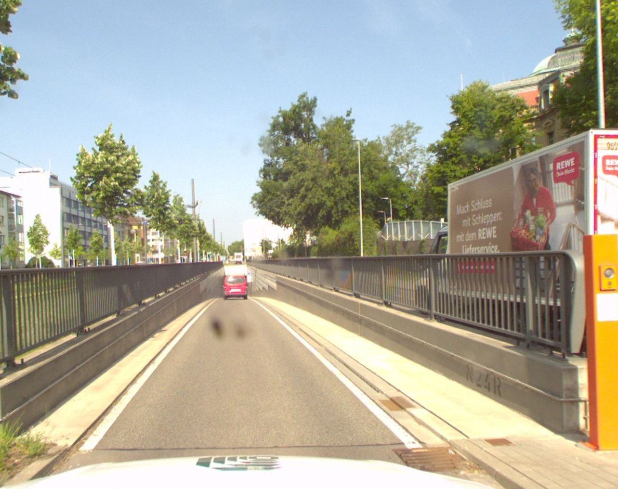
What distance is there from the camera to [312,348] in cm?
979

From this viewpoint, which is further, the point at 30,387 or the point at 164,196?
the point at 164,196

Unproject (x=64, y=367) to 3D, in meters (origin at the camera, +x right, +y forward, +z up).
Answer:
(-2.93, 5.59, -1.45)

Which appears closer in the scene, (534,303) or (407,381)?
(534,303)

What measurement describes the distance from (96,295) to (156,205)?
17.7 m

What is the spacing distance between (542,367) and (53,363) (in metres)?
4.99

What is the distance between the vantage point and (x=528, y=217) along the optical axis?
819cm

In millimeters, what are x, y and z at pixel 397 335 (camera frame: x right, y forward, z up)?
(1462, 8989, -1564)

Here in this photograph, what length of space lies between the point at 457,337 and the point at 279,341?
4739 millimetres

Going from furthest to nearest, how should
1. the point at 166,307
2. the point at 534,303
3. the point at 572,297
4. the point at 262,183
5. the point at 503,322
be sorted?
the point at 262,183 → the point at 166,307 → the point at 572,297 → the point at 503,322 → the point at 534,303

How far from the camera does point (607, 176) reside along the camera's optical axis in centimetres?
663

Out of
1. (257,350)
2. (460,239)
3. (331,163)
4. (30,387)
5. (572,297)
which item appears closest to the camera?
(30,387)

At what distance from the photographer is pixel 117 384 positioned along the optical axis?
629 cm

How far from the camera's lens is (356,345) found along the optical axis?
9.93 metres

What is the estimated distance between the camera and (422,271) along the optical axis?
27.6 feet

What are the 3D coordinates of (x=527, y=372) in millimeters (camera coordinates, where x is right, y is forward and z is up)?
(2060, 5219, -1230)

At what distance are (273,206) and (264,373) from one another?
2606 inches

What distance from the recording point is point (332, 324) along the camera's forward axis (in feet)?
45.5

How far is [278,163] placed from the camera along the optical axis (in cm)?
7575

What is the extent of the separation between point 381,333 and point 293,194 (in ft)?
182

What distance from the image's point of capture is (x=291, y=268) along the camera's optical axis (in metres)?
25.8

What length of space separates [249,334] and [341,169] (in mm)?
53355

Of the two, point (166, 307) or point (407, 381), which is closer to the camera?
point (407, 381)
